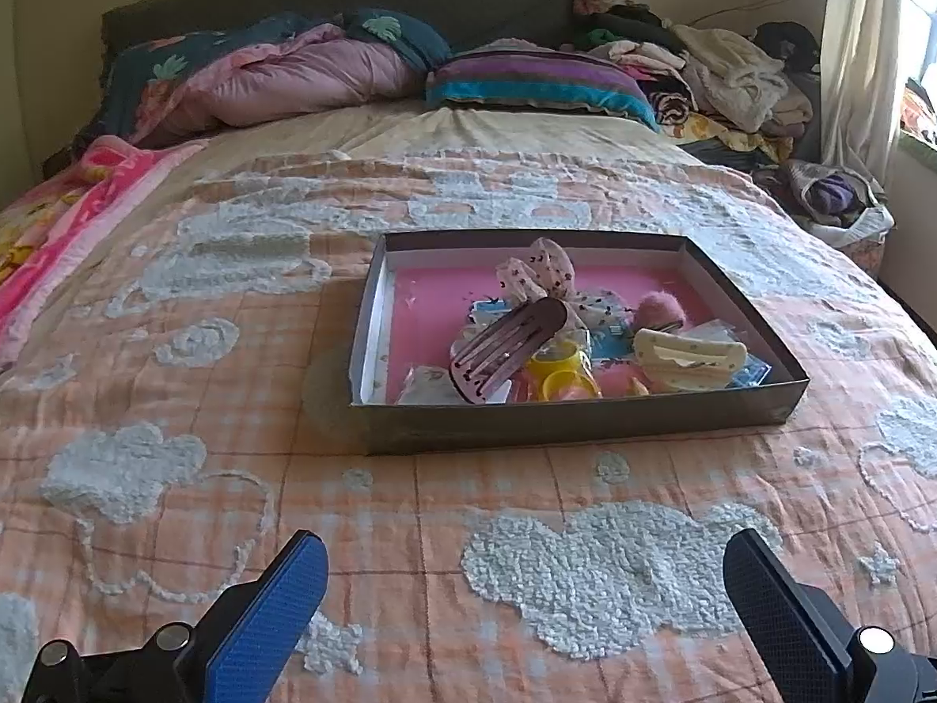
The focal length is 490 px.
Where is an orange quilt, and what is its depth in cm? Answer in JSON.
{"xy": [444, 532], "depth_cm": 24.1}
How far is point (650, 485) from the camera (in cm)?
27.9
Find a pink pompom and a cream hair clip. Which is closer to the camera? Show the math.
Pink pompom: at (654, 311), depth ≈ 35.4 cm
Cream hair clip: at (688, 358), depth ≈ 30.1 cm
Depths: 30.1 < 35.4
Closer: cream hair clip
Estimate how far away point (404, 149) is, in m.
0.766
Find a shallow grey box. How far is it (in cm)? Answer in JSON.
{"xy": [562, 429], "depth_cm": 28.3}
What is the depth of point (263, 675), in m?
0.072
